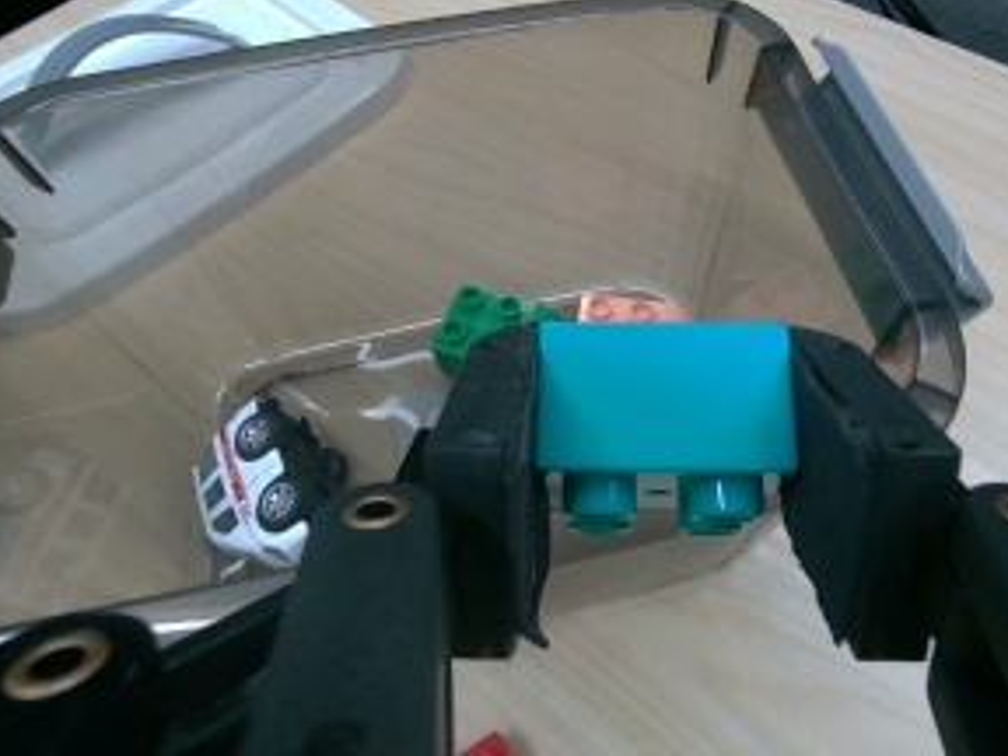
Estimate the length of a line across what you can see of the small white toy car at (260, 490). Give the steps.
Physical span ≈ 5.1 cm
Edges: (223, 552), (303, 421)
Span in the image = √((303 − 223)² + (552 − 421)²) = 153 px
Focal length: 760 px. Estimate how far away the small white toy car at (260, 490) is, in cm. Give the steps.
Distance from the camera = focal length × physical span ÷ span in the image = 760 × 5.1 ÷ 153 = 25.3 cm
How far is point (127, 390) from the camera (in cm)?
26.3
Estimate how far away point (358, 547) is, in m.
0.065
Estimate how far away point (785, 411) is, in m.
0.092
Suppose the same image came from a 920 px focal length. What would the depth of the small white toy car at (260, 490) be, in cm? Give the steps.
Distance from the camera = focal length × physical span ÷ span in the image = 920 × 5.1 ÷ 153 = 30.7 cm
